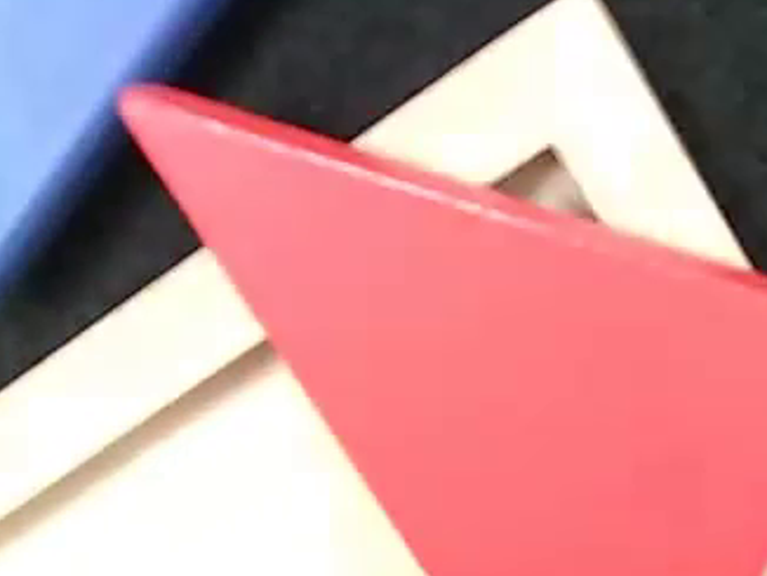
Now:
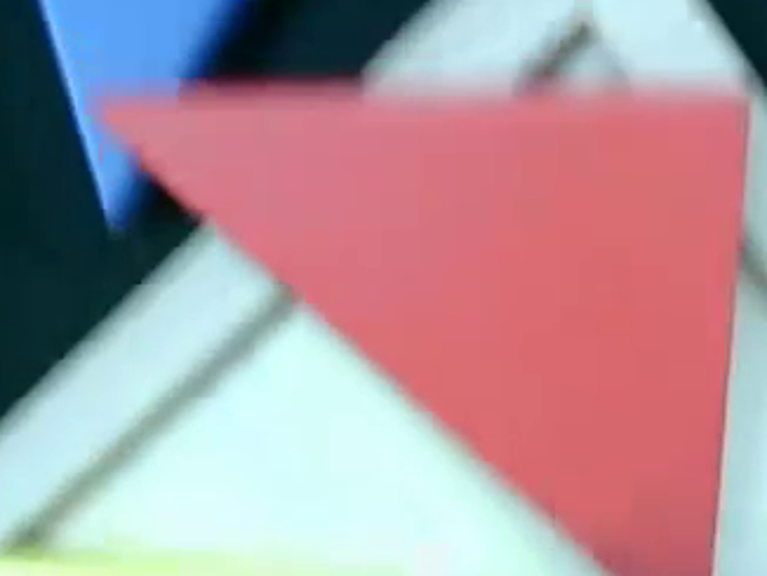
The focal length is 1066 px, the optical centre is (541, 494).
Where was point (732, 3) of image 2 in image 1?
[724, 148]
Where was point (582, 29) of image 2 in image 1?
[553, 156]
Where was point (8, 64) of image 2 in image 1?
out of view
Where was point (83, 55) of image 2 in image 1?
out of view
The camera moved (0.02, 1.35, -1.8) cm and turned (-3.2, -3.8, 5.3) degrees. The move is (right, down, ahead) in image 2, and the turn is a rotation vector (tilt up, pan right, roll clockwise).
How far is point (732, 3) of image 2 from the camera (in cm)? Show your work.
Match in image 1: (724, 148)
Lens distortion: small
With the camera's turn undone = (724, 148) rotated by (3.2, 3.8, -5.3) degrees = (765, 57)
Shift in y = 57 − 3 = 54 px
Pixels from centre = 57 − 494 = -437 px
Depth = (focal length × move down − pixels from centre × move ahead) ÷ shift = (1066 × 1.35 − (-437) × (-1.8)) ÷ 54 = (1439.1 − 786.6) ÷ 54 = 652.5 ÷ 54 = 12.1 cm
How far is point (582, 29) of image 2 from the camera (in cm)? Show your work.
Match in image 1: (553, 156)
Lens distortion: small
With the camera's turn undone = (553, 156) rotated by (3.2, 3.8, -5.3) degrees = (590, 86)
Shift in y = 86 − 29 = 57 px
Pixels from centre = 86 − 494 = -408 px
Depth = (focal length × move down − pixels from centre × move ahead) ÷ shift = (1066 × 1.35 − (-408) × (-1.8)) ÷ 57 = (1439.1 − 734.4) ÷ 57 = 704.7 ÷ 57 = 12.4 cm
